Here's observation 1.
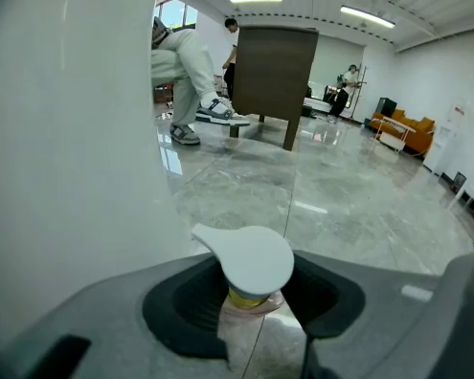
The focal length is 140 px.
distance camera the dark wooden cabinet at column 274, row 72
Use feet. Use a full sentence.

By my estimate, the dark wooden cabinet at column 274, row 72 is 2 feet from the camera.

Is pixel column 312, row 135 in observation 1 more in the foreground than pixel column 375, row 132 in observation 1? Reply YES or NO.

YES.

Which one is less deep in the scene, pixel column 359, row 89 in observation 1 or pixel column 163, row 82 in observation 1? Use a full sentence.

Out of pixel column 359, row 89 in observation 1 and pixel column 163, row 82 in observation 1, closest to the camera is pixel column 163, row 82 in observation 1.

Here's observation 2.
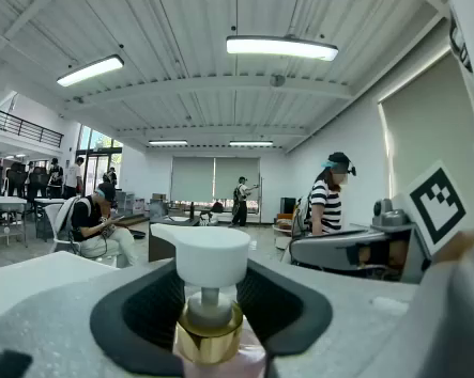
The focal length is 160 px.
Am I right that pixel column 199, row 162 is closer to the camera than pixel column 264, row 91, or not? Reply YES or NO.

NO.

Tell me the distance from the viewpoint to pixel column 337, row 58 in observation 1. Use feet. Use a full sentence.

The depth of pixel column 337, row 58 in observation 1 is 9 feet.

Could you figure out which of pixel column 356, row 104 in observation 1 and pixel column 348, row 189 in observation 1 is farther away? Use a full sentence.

Of the pair pixel column 356, row 104 in observation 1 and pixel column 348, row 189 in observation 1, the one farther out is pixel column 356, row 104 in observation 1.

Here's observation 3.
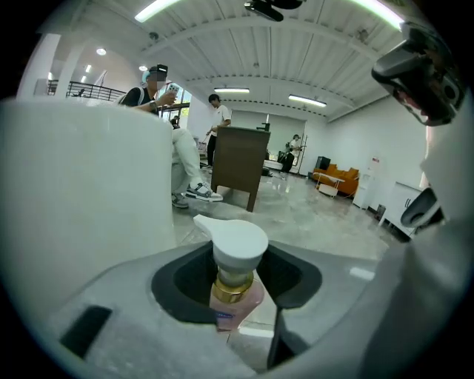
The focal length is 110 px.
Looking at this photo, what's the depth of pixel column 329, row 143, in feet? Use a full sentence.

Pixel column 329, row 143 is at a depth of 13 feet.

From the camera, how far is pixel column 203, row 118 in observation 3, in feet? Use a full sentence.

Pixel column 203, row 118 in observation 3 has a depth from the camera of 15 feet.

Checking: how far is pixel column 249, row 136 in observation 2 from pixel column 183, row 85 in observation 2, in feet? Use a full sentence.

Measured point to point, pixel column 249, row 136 in observation 2 and pixel column 183, row 85 in observation 2 are 10 feet apart.

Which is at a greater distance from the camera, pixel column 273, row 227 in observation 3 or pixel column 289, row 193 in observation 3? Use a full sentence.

Seen from the camera, of pixel column 273, row 227 in observation 3 and pixel column 289, row 193 in observation 3 the further one is pixel column 289, row 193 in observation 3.

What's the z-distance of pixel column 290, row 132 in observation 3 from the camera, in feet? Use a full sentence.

Seen from the camera, pixel column 290, row 132 in observation 3 lies at a depth of 14 feet.

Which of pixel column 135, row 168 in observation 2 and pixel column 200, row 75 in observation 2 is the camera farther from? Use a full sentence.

Comparing how far pixel column 135, row 168 in observation 2 and pixel column 200, row 75 in observation 2 are from the camera, the farther is pixel column 135, row 168 in observation 2.

